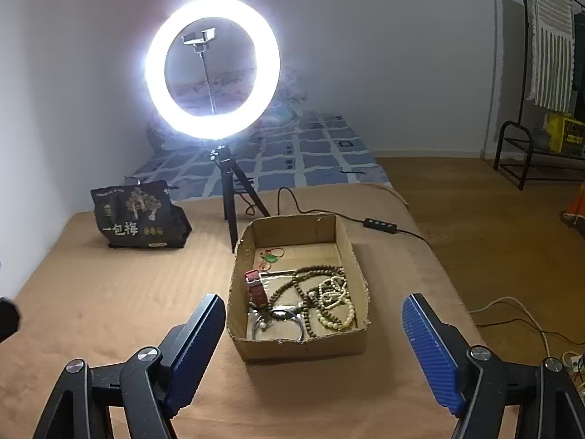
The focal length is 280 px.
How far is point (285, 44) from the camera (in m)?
1.399
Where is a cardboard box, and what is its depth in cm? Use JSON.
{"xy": [310, 239], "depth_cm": 52.9}
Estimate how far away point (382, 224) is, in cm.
56.5
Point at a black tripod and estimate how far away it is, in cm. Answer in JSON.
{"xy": [222, 155], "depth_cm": 50.2}
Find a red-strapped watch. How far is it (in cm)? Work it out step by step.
Position in the image: (252, 276)
Edges: (250, 270), (262, 309)
Span in pixels = sqrt((262 - 250)**2 + (309 - 270)**2) = 41 px
Real span ~ 5.9 cm
Depth = focal length * real span / span in pixels = 280 * 5.9 / 41 = 40.3 cm
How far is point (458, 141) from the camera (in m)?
1.791
